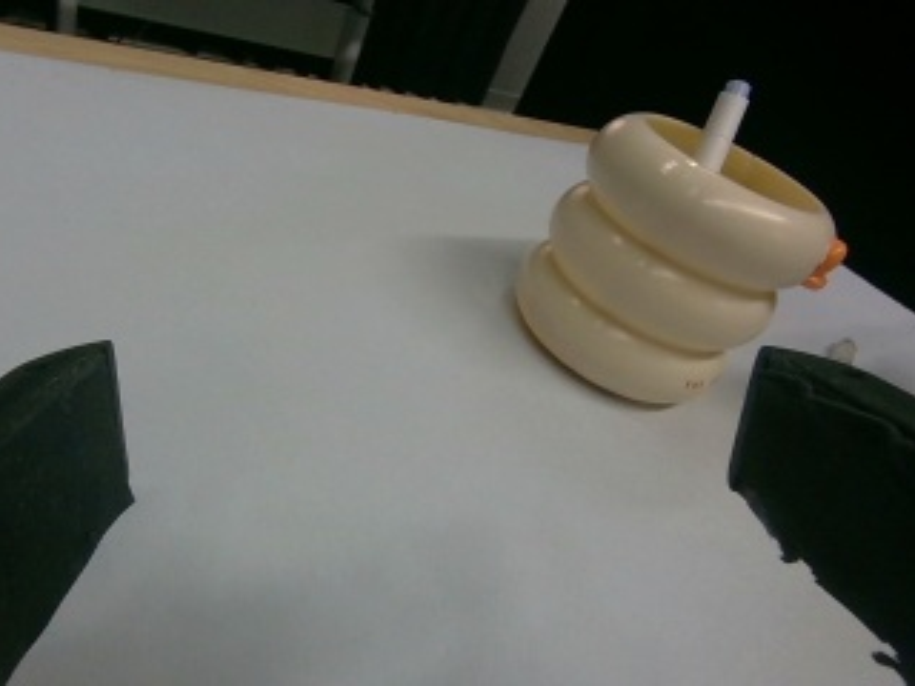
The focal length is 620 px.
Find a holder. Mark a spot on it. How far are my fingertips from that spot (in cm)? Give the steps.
Where the fingertips would meet: pixel (421, 384), depth ≈ 11.4 cm
Holder: pixel (670, 264), depth ≈ 23.9 cm
Ahead = object depth - fingertip depth = 23.9 - 11.4 = 12.5 cm
Right of the fingertips ≈ 10.7 cm
Down from the fingertips ≈ -3.8 cm
Distance = √(ahead² + right² + down²) = √(12.5² + 10.7² + (-3.8)²) = 16.9 cm
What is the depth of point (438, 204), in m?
0.370
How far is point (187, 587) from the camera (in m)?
0.150
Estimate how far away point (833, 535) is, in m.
0.070
